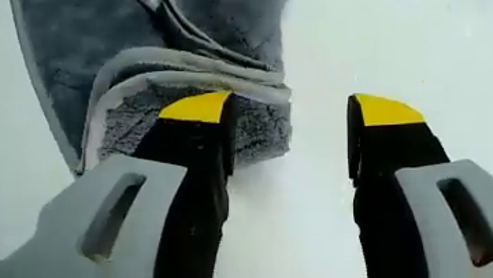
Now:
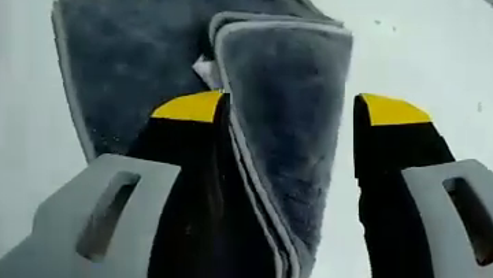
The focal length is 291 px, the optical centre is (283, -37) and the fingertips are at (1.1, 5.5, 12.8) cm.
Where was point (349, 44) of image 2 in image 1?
out of view
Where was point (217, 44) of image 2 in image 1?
out of view
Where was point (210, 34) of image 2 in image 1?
out of view
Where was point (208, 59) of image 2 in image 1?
out of view
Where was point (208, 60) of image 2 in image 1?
out of view
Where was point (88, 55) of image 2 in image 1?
[36, 5]
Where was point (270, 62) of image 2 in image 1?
out of view
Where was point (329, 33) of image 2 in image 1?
out of view
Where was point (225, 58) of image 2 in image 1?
out of view
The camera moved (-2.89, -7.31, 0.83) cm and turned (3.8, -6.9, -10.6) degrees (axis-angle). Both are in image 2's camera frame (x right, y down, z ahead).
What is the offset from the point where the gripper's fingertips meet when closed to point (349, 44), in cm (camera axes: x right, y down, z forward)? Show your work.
In image 1: out of view, so can't triangulate
Depth ≈ 35.1 cm
Right of the camera ≈ 8.3 cm
Down from the camera ≈ 10.3 cm
Offset = (right, down, depth) − fingertips = (8.3, 10.3, 35.1) − (1.1, 5.5, 12.8) = (7.2, 4.8, 22.3) cm
Between the fingers? no
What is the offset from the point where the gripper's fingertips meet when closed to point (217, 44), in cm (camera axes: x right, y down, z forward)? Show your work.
In image 1: out of view, so can't triangulate
Depth ≈ 26.5 cm
Right of the camera ≈ -6.4 cm
Down from the camera ≈ 7.8 cm
Offset = (right, down, depth) − fingertips = (-6.4, 7.8, 26.5) − (1.1, 5.5, 12.8) = (-7.5, 2.3, 13.7) cm
Between the fingers? no
